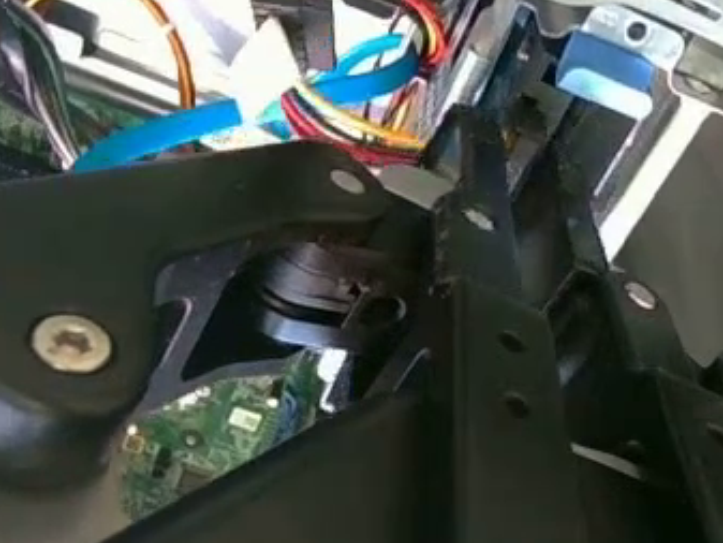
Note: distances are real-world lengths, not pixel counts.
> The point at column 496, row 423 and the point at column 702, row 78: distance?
9.9 cm
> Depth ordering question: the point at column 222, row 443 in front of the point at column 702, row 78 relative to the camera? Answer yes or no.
no
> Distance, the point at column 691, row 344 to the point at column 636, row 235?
7.1 cm
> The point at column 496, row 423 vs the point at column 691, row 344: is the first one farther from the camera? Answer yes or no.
no
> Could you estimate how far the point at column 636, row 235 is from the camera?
30.6 cm
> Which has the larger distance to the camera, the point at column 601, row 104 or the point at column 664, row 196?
the point at column 664, row 196
